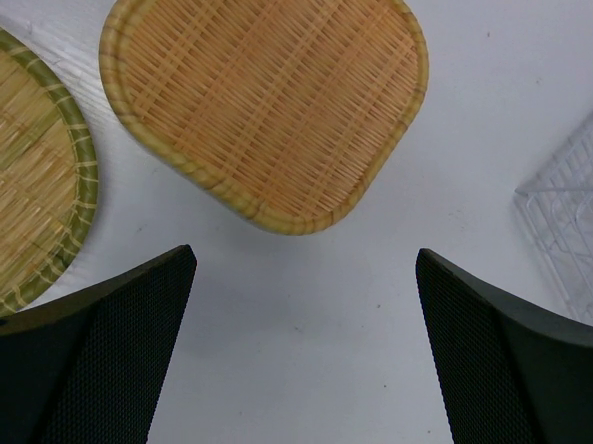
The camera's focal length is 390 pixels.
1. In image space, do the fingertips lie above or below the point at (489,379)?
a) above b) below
a
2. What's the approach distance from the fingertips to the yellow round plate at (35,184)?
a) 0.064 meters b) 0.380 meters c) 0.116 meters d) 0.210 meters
a
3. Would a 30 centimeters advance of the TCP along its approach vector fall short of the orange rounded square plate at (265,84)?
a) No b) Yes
a
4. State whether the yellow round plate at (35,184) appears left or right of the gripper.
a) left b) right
a
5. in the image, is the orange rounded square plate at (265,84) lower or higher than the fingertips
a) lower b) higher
b
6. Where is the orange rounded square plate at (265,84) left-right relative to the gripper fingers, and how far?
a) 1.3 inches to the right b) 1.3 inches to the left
b
